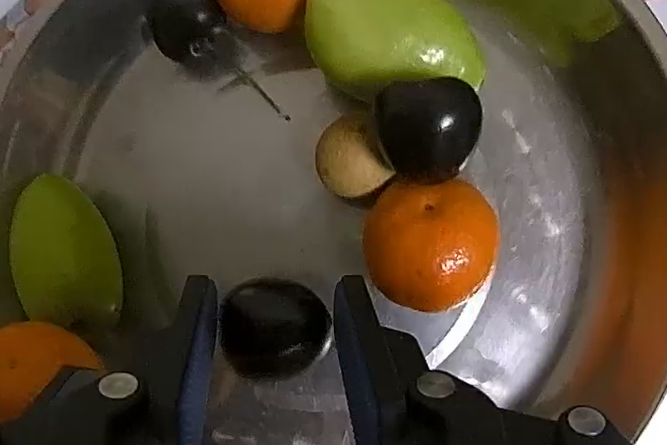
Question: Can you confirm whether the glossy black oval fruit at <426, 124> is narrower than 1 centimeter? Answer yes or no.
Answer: no

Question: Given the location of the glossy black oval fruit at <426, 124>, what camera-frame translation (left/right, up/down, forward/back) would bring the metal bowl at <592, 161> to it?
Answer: left 6.3 centimeters, then up 0.8 centimeters, then back 2.2 centimeters

